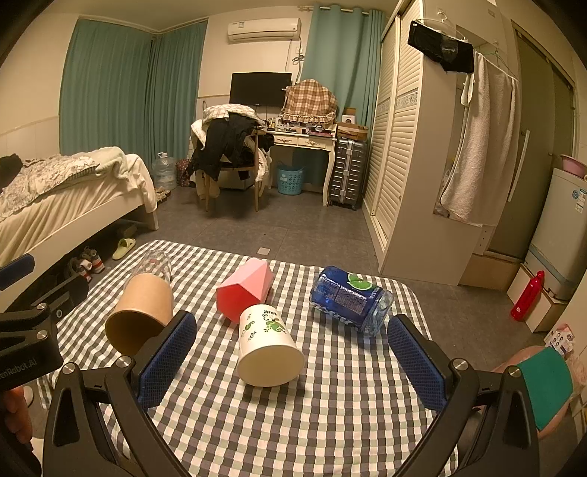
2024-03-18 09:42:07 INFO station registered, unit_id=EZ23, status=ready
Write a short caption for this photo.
A robotic gripper reaches over cups and other objects on a checked tablecloth in a lived-in bedroom.
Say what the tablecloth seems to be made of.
It seems to be made of woven fabric.
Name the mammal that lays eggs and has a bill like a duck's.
The platypus is a mammal that lays eggs and has a duck-like bill.
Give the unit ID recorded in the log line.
EZ23
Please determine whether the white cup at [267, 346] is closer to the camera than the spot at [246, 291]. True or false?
true
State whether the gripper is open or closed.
Open
